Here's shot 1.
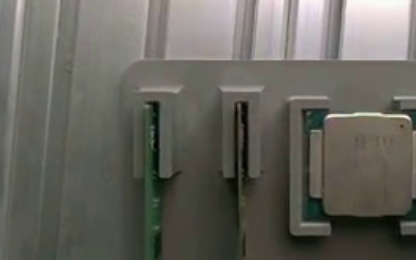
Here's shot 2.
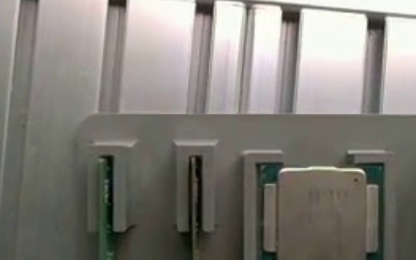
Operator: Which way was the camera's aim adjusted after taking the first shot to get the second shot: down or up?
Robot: up
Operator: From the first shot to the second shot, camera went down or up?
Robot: up
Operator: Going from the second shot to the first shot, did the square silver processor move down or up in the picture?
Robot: up
